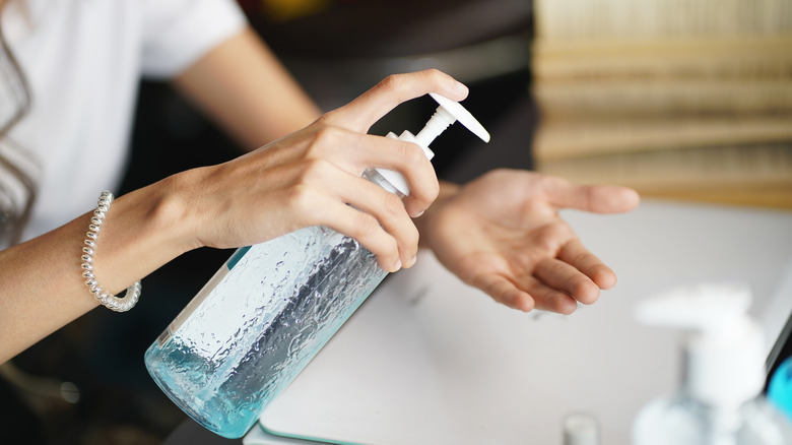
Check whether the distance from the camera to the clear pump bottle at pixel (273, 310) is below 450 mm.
No.
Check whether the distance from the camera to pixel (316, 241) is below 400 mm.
No.
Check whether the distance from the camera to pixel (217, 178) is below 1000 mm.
Yes.
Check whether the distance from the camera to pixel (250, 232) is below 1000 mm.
Yes.
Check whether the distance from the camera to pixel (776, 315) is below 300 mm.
No.
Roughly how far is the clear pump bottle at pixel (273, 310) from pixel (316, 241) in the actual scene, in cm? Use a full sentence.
The real-world distance between the clear pump bottle at pixel (273, 310) and pixel (316, 241) is approximately 4 cm.
